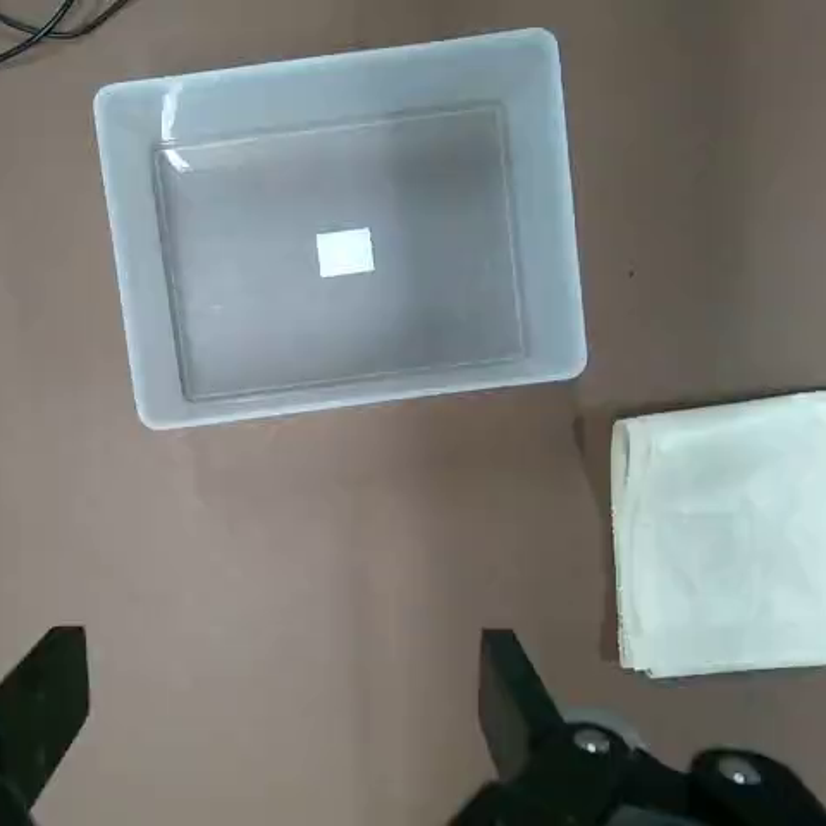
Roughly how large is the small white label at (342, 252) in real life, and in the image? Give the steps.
Actual size ~ 4.5 cm
Edge pixels: (319, 255), (372, 249)
Apparent size = sqrt((372 - 319)**2 + (255 - 249)**2) = 53 px
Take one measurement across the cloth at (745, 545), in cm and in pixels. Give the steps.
Actual size ~ 22.9 cm
Edge pixels: (738, 405), (752, 667)
Apparent size = sqrt((752 - 738)**2 + (667 - 405)**2) = 262 px
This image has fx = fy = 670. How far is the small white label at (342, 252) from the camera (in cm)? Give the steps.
Depth = focal length * actual size / apparent size = 670 * 4.5 / 53 = 56.9 cm
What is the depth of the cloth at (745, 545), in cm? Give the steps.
Depth = focal length * actual size / apparent size = 670 * 22.9 / 262 = 58.6 cm
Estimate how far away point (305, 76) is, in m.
0.474
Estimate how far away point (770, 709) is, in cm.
59.5
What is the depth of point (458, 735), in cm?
59.8
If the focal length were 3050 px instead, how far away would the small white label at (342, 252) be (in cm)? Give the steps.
Depth = focal length * actual size / apparent size = 3050 * 4.5 / 53 = 259.0 cm
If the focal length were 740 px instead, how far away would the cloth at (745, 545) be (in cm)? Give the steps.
Depth = focal length * actual size / apparent size = 740 * 22.9 / 262 = 64.7 cm
